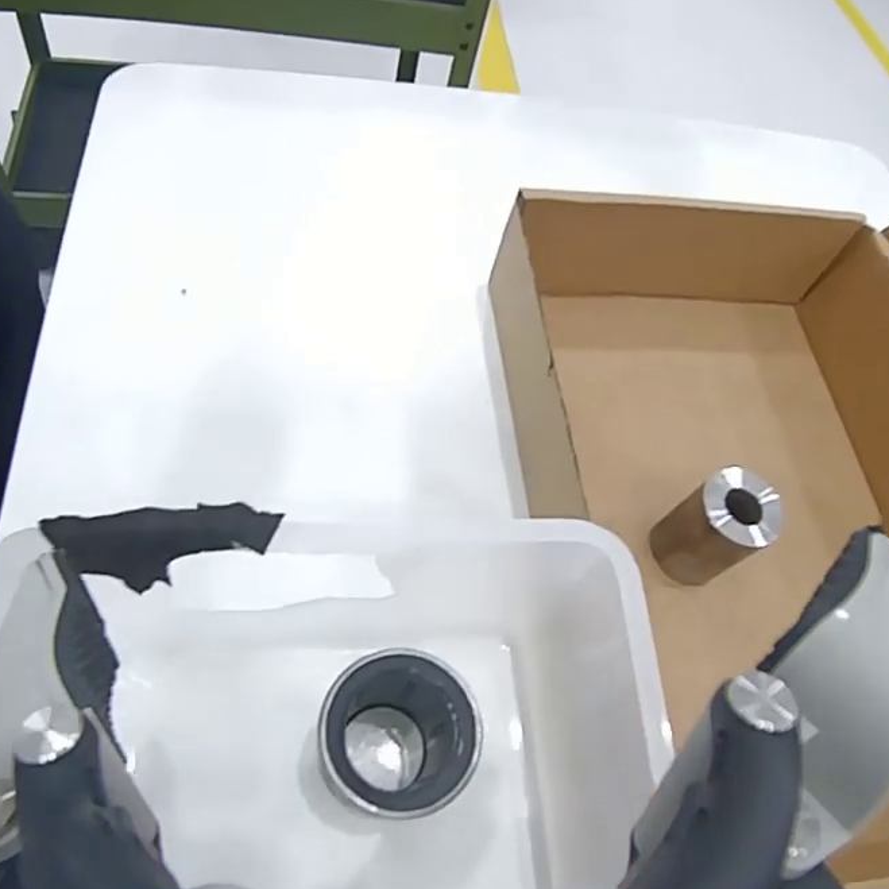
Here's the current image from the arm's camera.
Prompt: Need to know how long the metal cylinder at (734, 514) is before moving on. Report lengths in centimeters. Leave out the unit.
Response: 6.2

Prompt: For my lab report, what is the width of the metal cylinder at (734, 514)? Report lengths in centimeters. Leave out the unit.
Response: 3.5

